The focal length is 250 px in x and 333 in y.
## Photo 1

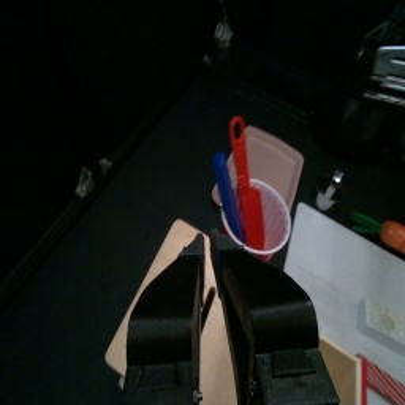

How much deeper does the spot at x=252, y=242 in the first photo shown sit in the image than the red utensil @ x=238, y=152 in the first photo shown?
2.5 inches
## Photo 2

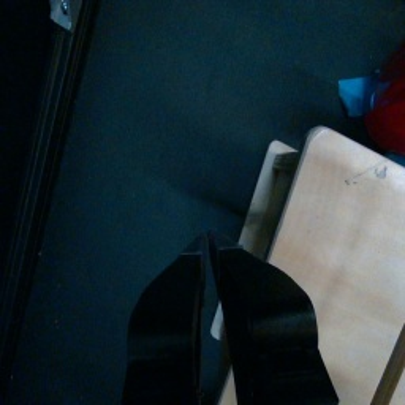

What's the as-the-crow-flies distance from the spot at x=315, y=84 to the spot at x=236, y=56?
3.2 inches
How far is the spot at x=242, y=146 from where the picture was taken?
10.1 inches
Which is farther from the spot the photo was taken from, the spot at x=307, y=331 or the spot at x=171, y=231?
The spot at x=171, y=231
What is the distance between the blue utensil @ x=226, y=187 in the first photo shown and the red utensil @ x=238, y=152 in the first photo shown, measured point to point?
1.8 inches
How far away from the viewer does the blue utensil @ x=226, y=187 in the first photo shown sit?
13.5 inches
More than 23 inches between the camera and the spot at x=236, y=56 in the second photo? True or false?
False
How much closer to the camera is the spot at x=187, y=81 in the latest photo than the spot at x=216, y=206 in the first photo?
9.9 inches
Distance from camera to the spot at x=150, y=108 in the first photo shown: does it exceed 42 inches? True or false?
False
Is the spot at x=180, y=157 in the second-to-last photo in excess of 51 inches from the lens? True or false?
False
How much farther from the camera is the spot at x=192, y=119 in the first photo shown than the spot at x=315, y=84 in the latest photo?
14.8 inches
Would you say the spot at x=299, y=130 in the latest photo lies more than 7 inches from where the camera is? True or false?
True
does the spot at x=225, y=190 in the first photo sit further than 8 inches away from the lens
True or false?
True
